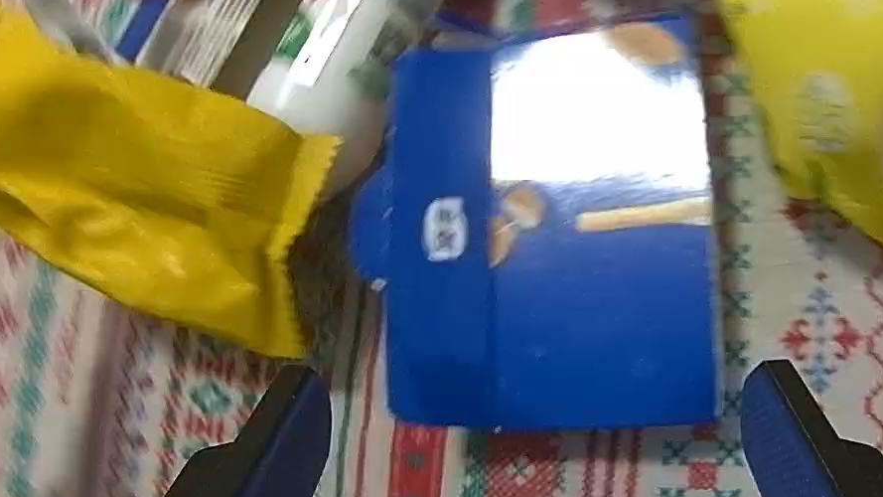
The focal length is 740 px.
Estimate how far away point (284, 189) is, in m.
0.17
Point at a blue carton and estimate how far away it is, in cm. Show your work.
Position in the image: (532, 224)
Endpoints: (517, 41), (548, 429)
Span in pixels = sqrt((548 - 517)^2 + (429 - 41)^2) = 389 px
Actual span ≈ 8.2 cm
Depth = focal length * actual span / span in pixels = 740 * 8.2 / 389 = 15.6 cm
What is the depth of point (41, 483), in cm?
20.0
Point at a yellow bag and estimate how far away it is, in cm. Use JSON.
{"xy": [163, 192], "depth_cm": 16.0}
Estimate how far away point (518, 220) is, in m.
0.15
